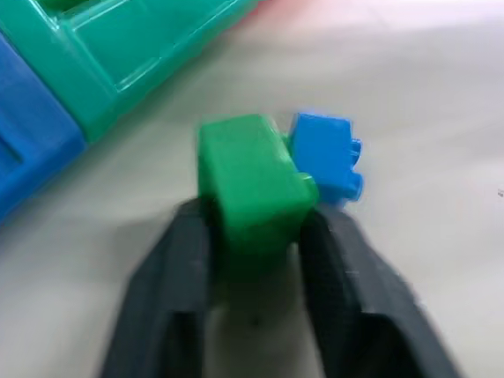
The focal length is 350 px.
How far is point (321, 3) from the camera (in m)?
0.224
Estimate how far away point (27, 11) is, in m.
0.097
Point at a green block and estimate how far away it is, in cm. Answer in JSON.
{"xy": [263, 199], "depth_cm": 7.7}
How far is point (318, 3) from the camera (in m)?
0.225
